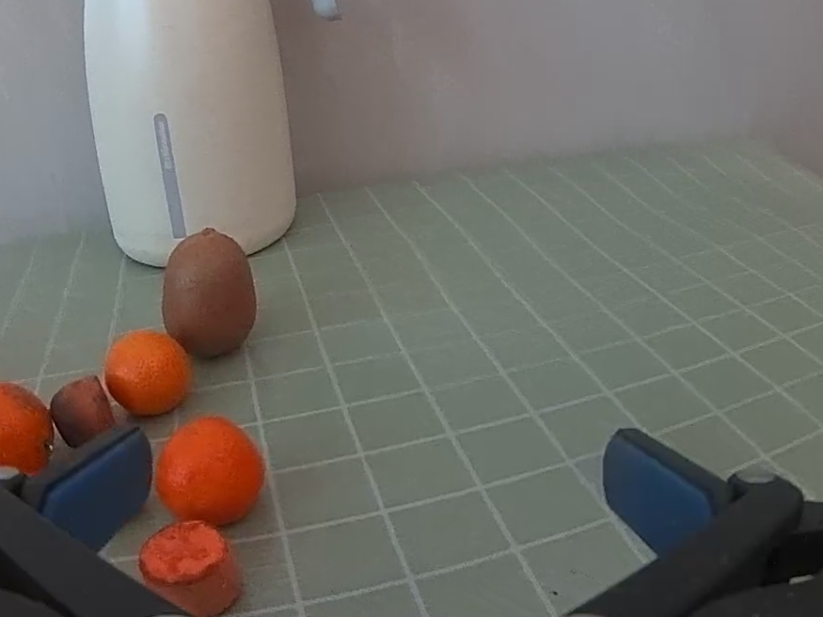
Hit the kiwi from its right side, as seen in the image: would it move toward the picture's middle?

no

Suppose the wrist-camera picture is spun 180 degrees. Of the mandarin located at <208, 469> or the white jug, which ends up closer to the image's bottom?

the white jug

In a camera coordinate system whose z axis points into the scene, would the kiwi sit at a higher z than the carrot chunk?

yes

If the photo were rotated 90 degrees clockwise, which would be further right: the mandarin located at <208, 469> or the white jug?

the white jug

